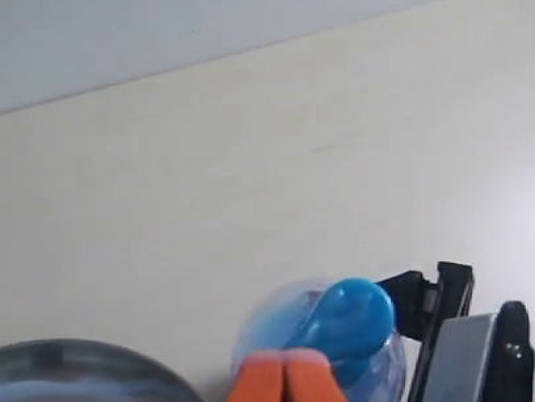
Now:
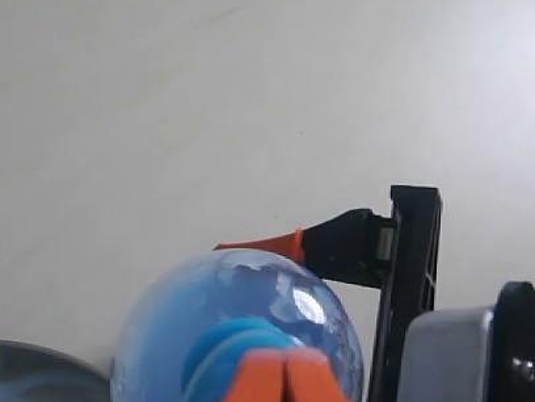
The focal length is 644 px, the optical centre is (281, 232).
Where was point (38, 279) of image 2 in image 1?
[156, 313]
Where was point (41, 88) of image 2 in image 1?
[180, 180]
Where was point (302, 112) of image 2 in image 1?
[370, 229]
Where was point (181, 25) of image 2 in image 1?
[286, 153]
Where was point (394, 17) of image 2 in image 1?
[449, 173]
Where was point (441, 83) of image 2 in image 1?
[483, 227]
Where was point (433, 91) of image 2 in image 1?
[476, 232]
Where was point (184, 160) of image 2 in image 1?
[275, 248]
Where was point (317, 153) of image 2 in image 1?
[378, 261]
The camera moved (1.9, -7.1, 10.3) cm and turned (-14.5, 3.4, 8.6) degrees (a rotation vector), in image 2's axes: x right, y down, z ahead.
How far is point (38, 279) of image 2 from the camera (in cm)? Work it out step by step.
In image 1: (156, 313)
Lens distortion: small
Without the rotation = (156, 313) rotated by (14.5, -3.4, -8.6) degrees = (118, 171)
Disparity in y = 171 - 279 = -108 px
Pixels from centre = 171 - 232 = -61 px
Depth = (focal length × move down - pixels from centre × move ahead) / disparity = (644 × (-7.1) - (-61) × 10.3) / (-108) = (-4572.4 - (-628.3)) / (-108) = -3944.1 / (-108) = 36.5 cm
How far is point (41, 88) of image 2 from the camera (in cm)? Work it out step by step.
In image 1: (180, 180)
Lens distortion: small
Without the rotation = (180, 180) rotated by (14.5, -3.4, -8.6) degrees = (114, 28)
Disparity in x = 114 - 41 = 73 px
Pixels from centre = 114 - 281 = -167 px
Depth = (focal length × move right - pixels from centre × move ahead) / disparity = (644 × 1.9 - (-167) × 10.3) / 73 = (1223.6 - (-1720.1)) / 73 = 2943.7 / 73 = 40.3 cm
